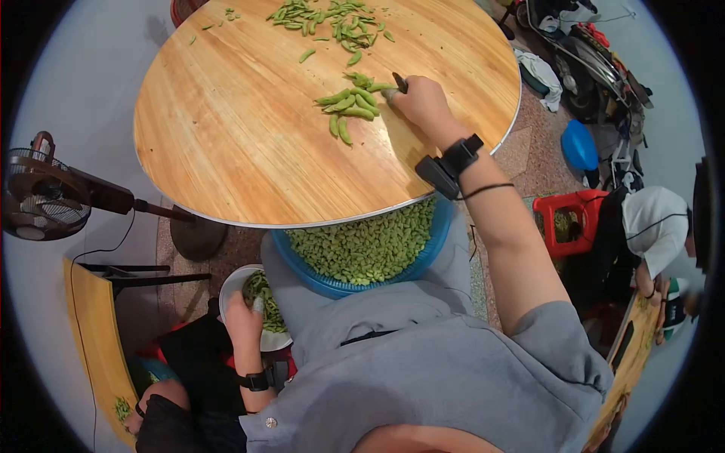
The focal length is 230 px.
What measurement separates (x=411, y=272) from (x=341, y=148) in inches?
12.09

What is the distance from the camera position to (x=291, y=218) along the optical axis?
13.34 inches

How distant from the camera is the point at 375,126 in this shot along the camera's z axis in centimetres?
36.8

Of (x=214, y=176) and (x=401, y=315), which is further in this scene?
(x=214, y=176)

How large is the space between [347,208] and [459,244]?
1.142 feet

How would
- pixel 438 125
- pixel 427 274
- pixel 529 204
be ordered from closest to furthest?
pixel 438 125, pixel 427 274, pixel 529 204

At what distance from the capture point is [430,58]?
39.7 cm

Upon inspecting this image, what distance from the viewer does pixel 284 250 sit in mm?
496

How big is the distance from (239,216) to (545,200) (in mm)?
1521

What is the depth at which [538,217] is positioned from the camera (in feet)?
3.76

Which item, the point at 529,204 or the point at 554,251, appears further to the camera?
the point at 529,204

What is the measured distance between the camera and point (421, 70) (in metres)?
0.39

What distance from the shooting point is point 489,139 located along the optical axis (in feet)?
1.22

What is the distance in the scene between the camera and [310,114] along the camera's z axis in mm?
366

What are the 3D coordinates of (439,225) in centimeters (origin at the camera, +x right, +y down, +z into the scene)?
(19.1, 2.0, 52.4)

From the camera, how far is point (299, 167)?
35.0 centimetres

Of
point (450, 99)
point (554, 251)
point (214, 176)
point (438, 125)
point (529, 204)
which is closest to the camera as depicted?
point (438, 125)

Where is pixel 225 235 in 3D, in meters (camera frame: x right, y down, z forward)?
(-0.707, 0.101, 1.078)

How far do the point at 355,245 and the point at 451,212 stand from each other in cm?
23.5

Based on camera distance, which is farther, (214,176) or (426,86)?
(214,176)

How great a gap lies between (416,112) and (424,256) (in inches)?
12.95

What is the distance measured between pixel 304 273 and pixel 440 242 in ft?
1.03

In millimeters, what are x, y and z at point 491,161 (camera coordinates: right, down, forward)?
(175, -73, 266)
